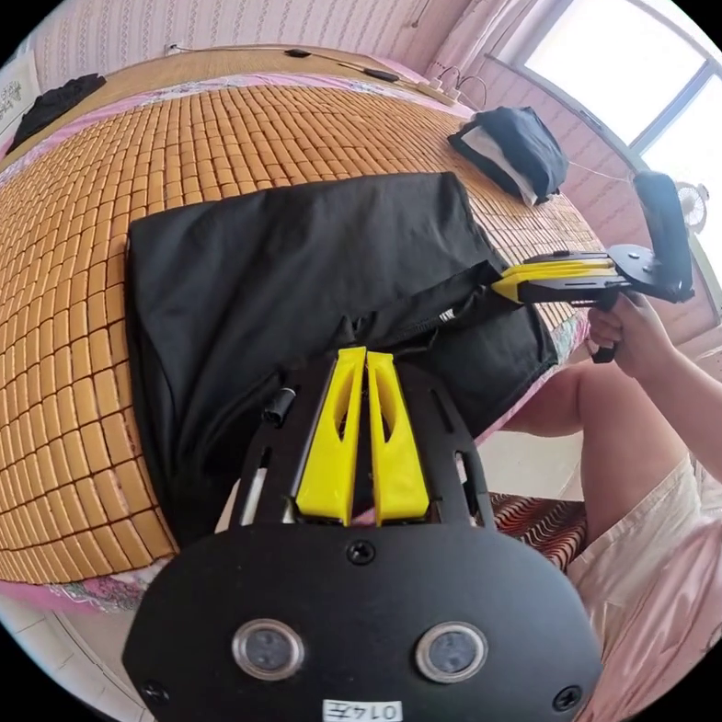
**From the camera, how far is the spot at (198, 466)?
A) 175 mm
B) 72 mm
C) 112 mm
D) 271 mm**
A) 175 mm

**distance from camera to the spot at (523, 481)?
A) 671 mm
B) 1119 mm**
B) 1119 mm

**At what distance from the camera does the spot at (165, 270) appear?
A) 205 mm
B) 116 mm
C) 65 mm
D) 362 mm**
A) 205 mm

**the depth at the spot at (438, 338)?
A) 182 mm
B) 291 mm**
B) 291 mm

**Which sits in front relative to the camera, the spot at (234, 215) or the spot at (503, 439)?
A) the spot at (503, 439)
B) the spot at (234, 215)**
B) the spot at (234, 215)

